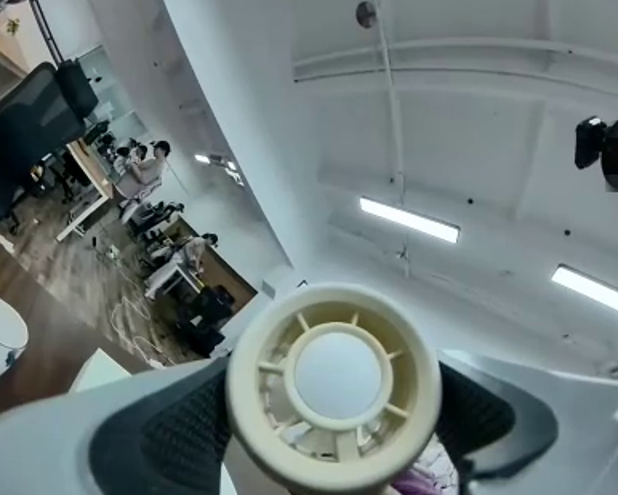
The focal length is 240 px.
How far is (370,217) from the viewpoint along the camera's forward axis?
3.618 meters

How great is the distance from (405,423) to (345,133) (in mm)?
3473

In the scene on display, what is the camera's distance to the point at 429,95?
197.3 centimetres

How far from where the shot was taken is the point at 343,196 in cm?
377.9

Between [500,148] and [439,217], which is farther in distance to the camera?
[439,217]

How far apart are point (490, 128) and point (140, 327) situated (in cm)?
415.9

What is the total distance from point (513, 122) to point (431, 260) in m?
2.105

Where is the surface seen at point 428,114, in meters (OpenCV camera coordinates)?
(1.222, -1.380, 2.128)

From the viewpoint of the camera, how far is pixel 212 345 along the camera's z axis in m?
3.310

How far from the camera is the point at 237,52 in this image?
2.249 m

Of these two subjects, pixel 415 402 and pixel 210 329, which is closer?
pixel 415 402

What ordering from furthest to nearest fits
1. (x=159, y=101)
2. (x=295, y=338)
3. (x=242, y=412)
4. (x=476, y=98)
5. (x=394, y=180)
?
(x=159, y=101), (x=394, y=180), (x=476, y=98), (x=295, y=338), (x=242, y=412)

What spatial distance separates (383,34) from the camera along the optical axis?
1.416m

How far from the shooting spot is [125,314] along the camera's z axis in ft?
7.508

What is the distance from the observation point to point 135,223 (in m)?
4.490

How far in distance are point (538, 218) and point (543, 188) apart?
35.0 cm

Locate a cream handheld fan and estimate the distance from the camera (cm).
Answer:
(335, 386), 6.7 cm

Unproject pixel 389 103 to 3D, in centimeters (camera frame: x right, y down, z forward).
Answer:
(87.4, -159.0, 232.1)
